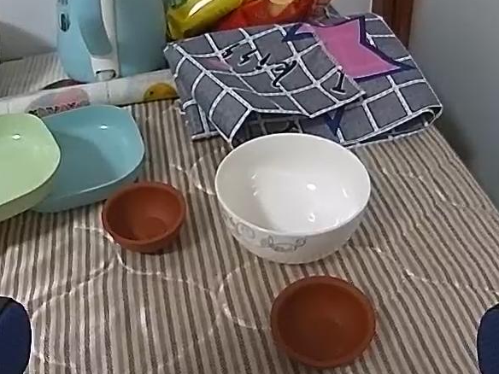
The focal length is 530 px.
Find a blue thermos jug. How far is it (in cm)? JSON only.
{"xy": [108, 3], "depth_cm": 57.6}
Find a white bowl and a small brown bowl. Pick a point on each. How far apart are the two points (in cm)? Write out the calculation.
White bowl: pixel (289, 192), depth ≈ 45.8 cm
Small brown bowl: pixel (322, 319), depth ≈ 36.3 cm
Gap in the image plane ≈ 8.7 cm
Depth gap = 45.8 − 36.3 = 9.5 cm
Distance = √(gap in the image plane² + depth gap²) = √(8.7² + 9.5²) = 12.9 cm
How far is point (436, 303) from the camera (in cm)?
38.5
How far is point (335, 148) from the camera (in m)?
0.452
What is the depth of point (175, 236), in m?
0.421
